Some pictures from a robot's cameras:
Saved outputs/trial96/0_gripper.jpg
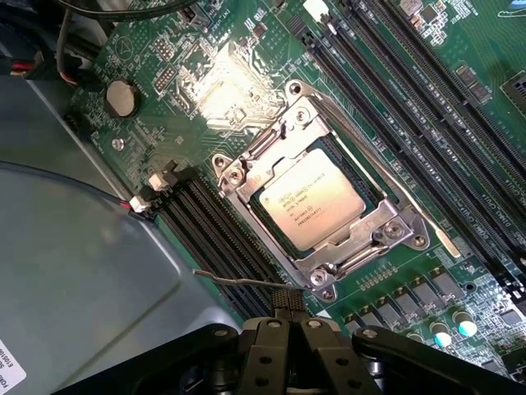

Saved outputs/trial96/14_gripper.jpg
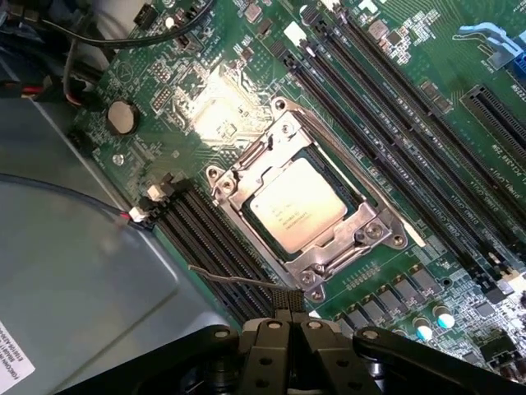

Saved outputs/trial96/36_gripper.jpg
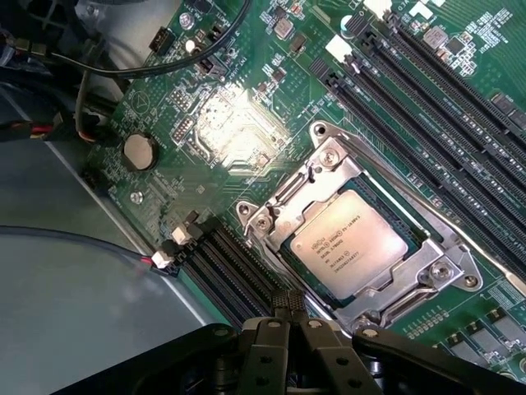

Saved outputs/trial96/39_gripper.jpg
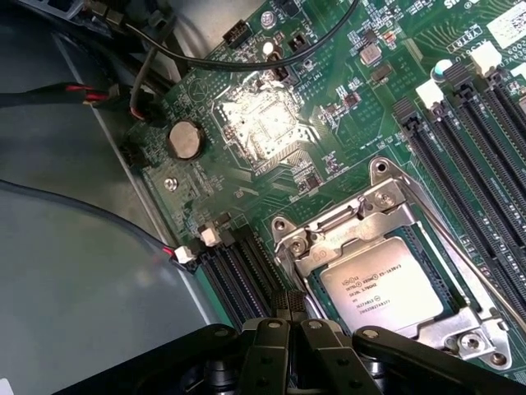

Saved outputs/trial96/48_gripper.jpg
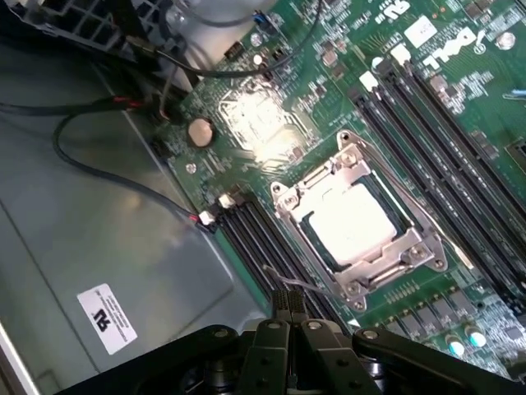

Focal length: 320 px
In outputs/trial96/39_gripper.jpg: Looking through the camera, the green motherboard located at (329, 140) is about 14.8 cm away.
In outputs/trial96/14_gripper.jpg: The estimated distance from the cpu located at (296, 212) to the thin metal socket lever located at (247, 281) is 5.5 cm.
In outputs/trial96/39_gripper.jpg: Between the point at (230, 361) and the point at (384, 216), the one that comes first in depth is the point at (230, 361).
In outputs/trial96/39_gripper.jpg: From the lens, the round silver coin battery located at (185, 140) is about 17.2 cm away.
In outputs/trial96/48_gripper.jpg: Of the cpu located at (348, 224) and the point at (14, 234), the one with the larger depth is the cpu located at (348, 224).
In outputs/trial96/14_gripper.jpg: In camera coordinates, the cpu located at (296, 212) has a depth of 17.0 cm.
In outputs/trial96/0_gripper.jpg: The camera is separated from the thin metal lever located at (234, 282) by 18.8 cm.
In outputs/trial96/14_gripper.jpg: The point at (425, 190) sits 15.4 cm from the camera.
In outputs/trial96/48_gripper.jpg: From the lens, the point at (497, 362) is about 18.2 cm away.
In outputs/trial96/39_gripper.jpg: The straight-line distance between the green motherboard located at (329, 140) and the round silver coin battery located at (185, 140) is 7.6 cm.
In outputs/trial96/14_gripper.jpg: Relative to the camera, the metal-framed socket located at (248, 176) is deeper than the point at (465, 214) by 2.8 cm.
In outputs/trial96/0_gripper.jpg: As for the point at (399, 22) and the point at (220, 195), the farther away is the point at (220, 195).
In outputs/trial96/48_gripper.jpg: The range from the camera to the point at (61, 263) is 14.2 cm.
